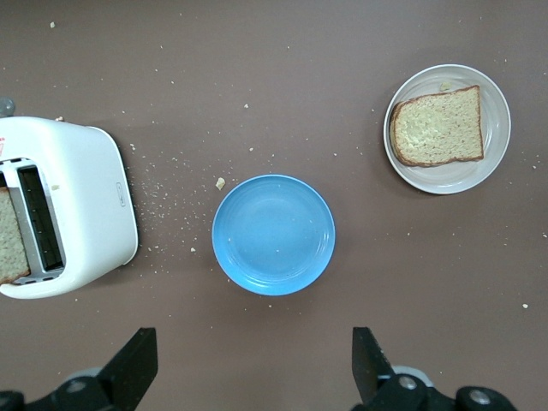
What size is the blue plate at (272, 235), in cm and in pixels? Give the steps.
Physical size ≈ 19.6 cm
Edge pixels: (212, 235), (334, 235)
Size in pixels = 334 − 212 = 122 px
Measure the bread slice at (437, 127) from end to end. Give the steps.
Physical size ≈ 14.2 cm
Edge pixels: (389, 134), (480, 122)
Size in pixels = √((480 − 389)² + (134 − 122)²) = 92 px
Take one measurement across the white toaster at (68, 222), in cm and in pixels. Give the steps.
Physical size ≈ 21.5 cm
Edge pixels: (68, 123), (68, 290)
Size in pixels = 290 − 123 = 167 px
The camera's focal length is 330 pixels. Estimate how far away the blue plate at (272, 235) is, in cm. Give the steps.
Depth = focal length × physical size ÷ size in pixels = 330 × 19.6 ÷ 122 = 53.0 cm
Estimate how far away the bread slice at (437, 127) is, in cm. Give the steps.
Depth = focal length × physical size ÷ size in pixels = 330 × 14.2 ÷ 92 = 50.9 cm
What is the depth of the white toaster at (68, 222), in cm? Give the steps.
Depth = focal length × physical size ÷ size in pixels = 330 × 21.5 ÷ 167 = 42.5 cm
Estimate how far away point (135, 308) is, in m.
0.574
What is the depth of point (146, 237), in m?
0.559
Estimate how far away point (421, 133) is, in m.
0.513
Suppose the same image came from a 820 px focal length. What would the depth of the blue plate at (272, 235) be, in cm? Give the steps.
Depth = focal length × physical size ÷ size in pixels = 820 × 19.6 ÷ 122 = 131.7 cm
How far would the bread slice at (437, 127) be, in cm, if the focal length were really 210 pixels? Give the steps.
Depth = focal length × physical size ÷ size in pixels = 210 × 14.2 ÷ 92 = 32.4 cm
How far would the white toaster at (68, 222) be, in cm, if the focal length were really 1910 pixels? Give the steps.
Depth = focal length × physical size ÷ size in pixels = 1910 × 21.5 ÷ 167 = 245.9 cm
